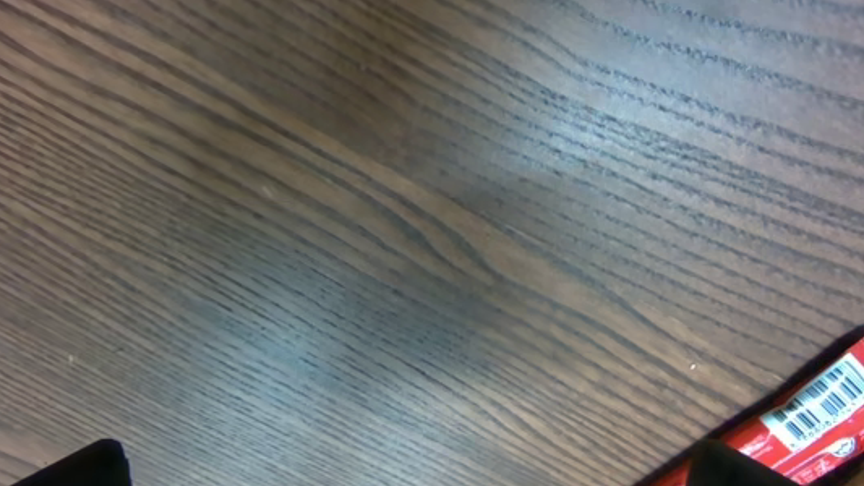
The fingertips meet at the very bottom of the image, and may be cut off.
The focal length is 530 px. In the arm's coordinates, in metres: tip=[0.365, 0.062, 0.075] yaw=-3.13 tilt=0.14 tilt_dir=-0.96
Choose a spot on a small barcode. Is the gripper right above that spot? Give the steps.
Small barcode: pixel (824, 404)
Going straight down, the gripper lands at: (416, 303)
Error right in the picture ≈ 0.131 m
Error up in the picture ≈ -0.027 m
Picture right, in the arm's axes = (cos(yaw), sin(yaw)) = (cos(-3.13), sin(-3.13)) = (-1.000, -0.012)
Picture up, in the arm's axes = (-sin(yaw), cos(yaw)) = (0.012, -1.000)
Move = error right * picture right + error up * picture up = 0.131 * (-1.000, -0.012) + (-0.027) * (0.012, -1.000) = (-0.131, 0.025) m
New position = tip + move = (0.365, 0.062) + (-0.131, 0.025) = (0.234, 0.087) m
Distance to move = sqrt((-0.131)^2 + 0.025^2) = 0.133 m
Lined up (within 0.02 m)? 0.133 >= 0.02, so no
